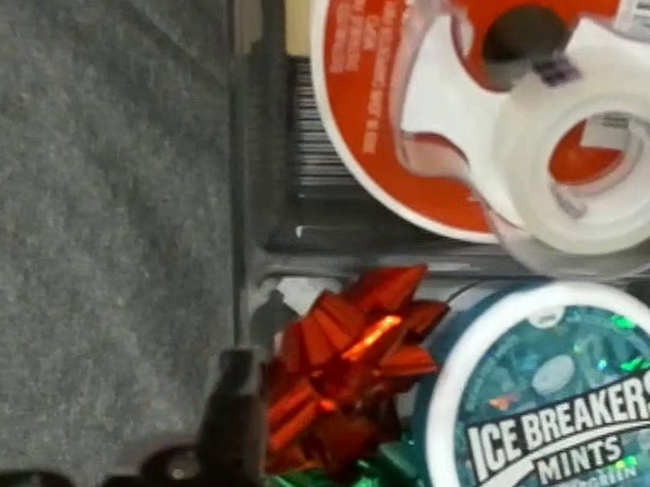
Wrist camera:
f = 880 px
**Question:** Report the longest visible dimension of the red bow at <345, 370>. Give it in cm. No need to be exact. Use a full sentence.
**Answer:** The maximum extent of the red bow at <345, 370> is roughly 6 cm.

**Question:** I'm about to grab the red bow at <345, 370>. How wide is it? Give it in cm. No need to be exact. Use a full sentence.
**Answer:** The red bow at <345, 370> measures 3 cm across.

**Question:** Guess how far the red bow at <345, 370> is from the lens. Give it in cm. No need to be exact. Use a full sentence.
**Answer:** From the lens, the red bow at <345, 370> is about 22 cm away.

